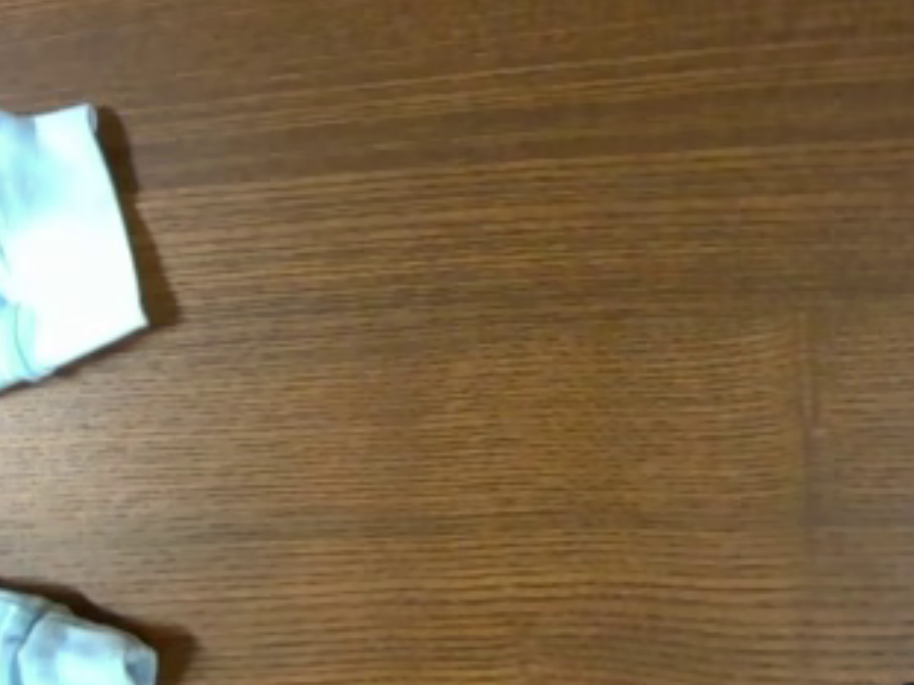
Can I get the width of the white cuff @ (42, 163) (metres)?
0.036 m
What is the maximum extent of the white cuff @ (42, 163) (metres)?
0.069 m
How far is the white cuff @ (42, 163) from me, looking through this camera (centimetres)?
27.1 cm
